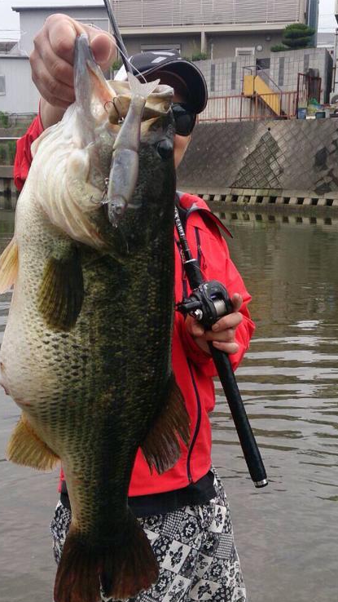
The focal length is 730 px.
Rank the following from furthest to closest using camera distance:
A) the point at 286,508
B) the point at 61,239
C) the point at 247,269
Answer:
the point at 247,269 → the point at 286,508 → the point at 61,239

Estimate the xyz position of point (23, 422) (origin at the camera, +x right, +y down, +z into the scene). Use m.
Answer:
(-0.45, 0.37, 2.24)

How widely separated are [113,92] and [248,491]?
12.1 ft

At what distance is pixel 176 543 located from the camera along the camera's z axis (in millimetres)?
2431

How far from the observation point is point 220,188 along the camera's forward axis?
88.9 feet

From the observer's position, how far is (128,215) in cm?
198

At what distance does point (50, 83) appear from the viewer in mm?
2178

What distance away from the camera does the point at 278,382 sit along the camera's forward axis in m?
7.17

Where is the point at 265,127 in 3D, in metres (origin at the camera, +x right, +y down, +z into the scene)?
(3.45, -6.15, 26.13)

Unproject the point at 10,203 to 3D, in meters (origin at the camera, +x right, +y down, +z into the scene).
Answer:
(-6.70, -4.12, 31.16)

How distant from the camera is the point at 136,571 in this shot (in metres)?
2.24

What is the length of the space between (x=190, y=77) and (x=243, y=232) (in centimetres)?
1738

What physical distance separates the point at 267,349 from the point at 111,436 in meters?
6.19

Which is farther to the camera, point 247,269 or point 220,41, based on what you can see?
point 220,41

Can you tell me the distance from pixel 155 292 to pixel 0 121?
1435 inches

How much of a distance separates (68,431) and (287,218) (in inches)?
880

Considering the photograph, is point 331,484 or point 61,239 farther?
point 331,484

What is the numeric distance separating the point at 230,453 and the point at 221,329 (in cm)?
349

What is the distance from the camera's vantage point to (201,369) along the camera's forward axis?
263 centimetres

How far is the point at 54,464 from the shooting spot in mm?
2286

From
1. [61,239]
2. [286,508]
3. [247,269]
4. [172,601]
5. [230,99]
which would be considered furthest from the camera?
[230,99]

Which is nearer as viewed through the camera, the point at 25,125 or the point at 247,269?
the point at 247,269

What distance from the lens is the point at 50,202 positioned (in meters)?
1.98
